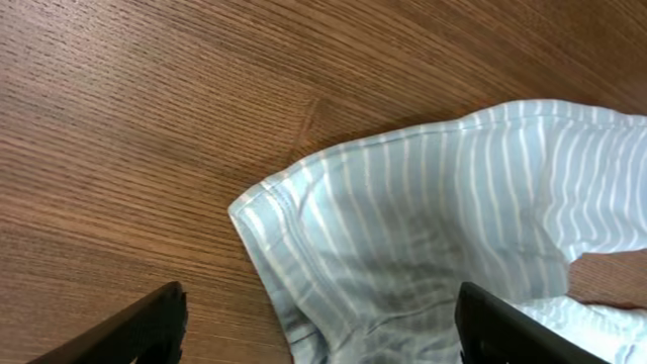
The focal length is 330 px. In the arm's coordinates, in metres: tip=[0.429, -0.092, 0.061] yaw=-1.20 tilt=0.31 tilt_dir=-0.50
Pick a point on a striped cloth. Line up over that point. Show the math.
Striped cloth: pixel (475, 198)
Going straight down, the gripper lands at: (290, 220)
Offset right in the picture ≈ 0.108 m
Offset up in the picture ≈ 0.001 m
Picture right, in the arm's axes = (cos(yaw), sin(yaw)) = (cos(-1.20), sin(-1.20)) = (0.362, -0.932)
Picture up, in the arm's axes = (-sin(yaw), cos(yaw)) = (0.932, 0.362)
Move = offset right * picture right + offset up * picture up = 0.108 * (0.362, -0.932) + 0.001 * (0.932, 0.362) = (0.040, -0.100) m
Goal = tip + move = (0.429, -0.092) + (0.040, -0.100) = (0.469, -0.192) m
Distance to move = sqrt(0.040^2 + (-0.100)^2) = 0.108 m
Lined up already (within 0.02 m)? 0.108 >= 0.02, so no
